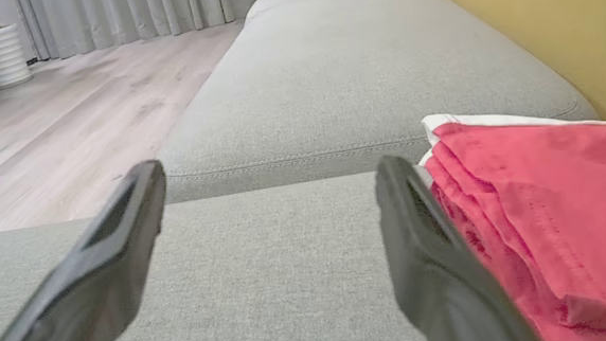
For this image, determine the depth of point [325, 87]. I need it in cm. approx. 71 centimeters
How much extra distance from the camera does point [492, 150] have compared with point [570, 263]? I need it in cm. approx. 6 centimeters
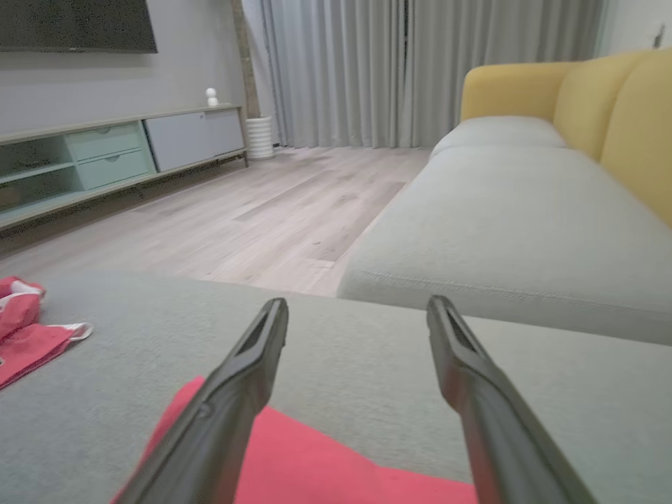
For this image, determine the depth of point [547, 248]. I need it in cm. approx. 50 centimeters
How much extra distance from the camera does point [25, 215] have compared with point [246, 407]? I need it in cm. approx. 155 centimeters
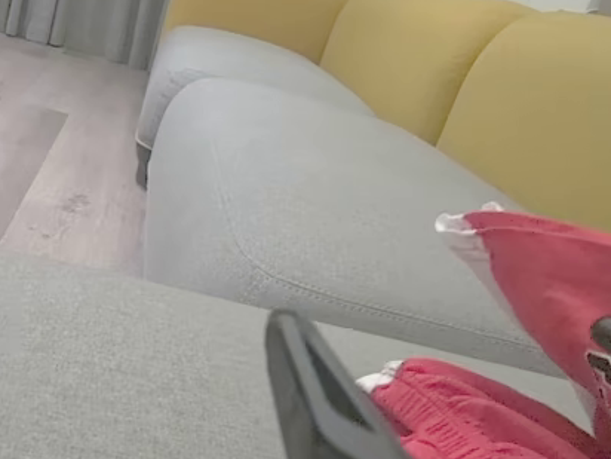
For this image, determine the depth of point [77, 238]. I need it in cm. approx. 140 centimeters
